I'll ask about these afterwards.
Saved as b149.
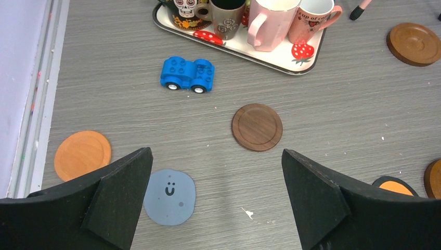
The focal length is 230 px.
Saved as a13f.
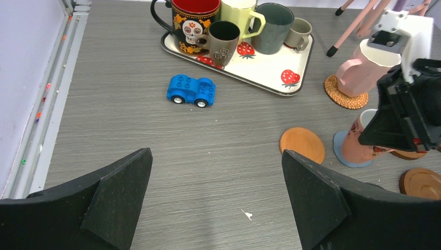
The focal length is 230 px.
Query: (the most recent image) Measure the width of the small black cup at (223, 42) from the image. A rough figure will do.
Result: 3 inches.
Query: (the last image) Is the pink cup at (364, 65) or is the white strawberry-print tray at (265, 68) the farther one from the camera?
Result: The white strawberry-print tray.
